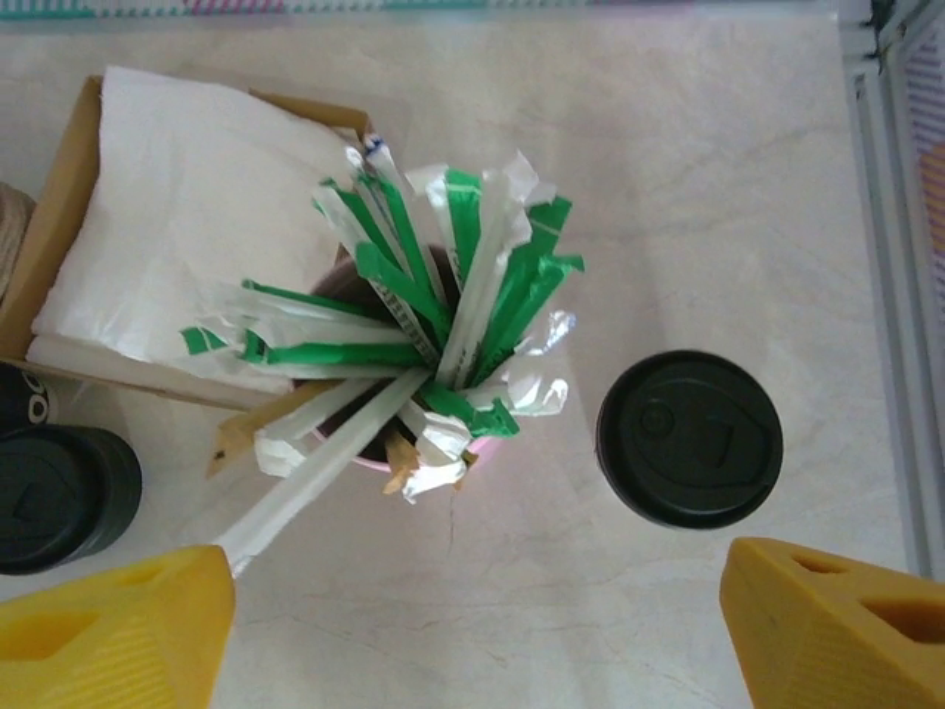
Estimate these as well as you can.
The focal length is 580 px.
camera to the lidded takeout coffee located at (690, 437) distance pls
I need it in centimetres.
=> Maybe 27.5cm.
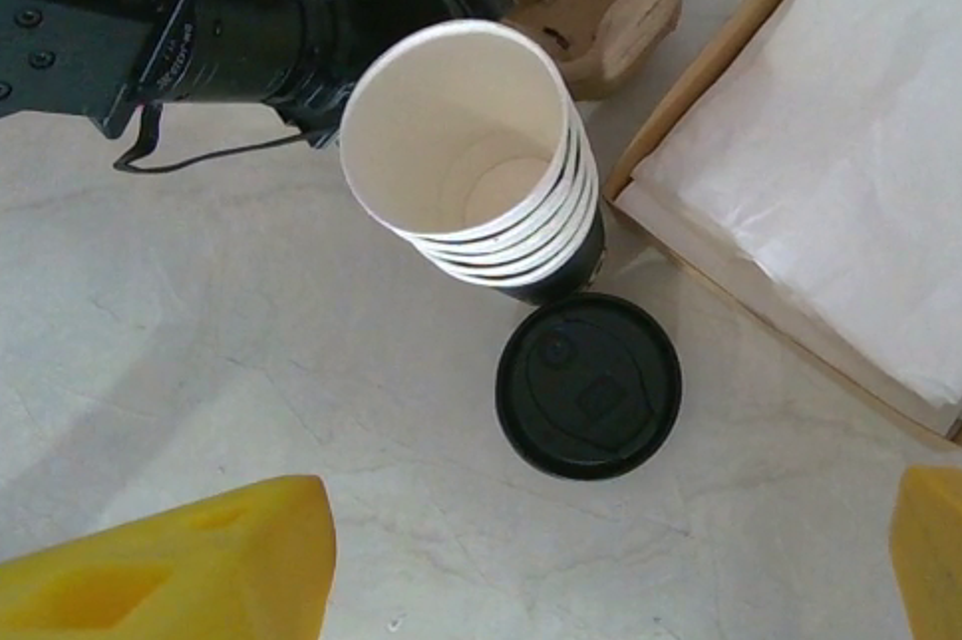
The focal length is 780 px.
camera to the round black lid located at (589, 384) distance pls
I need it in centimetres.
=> Maybe 36.0cm.
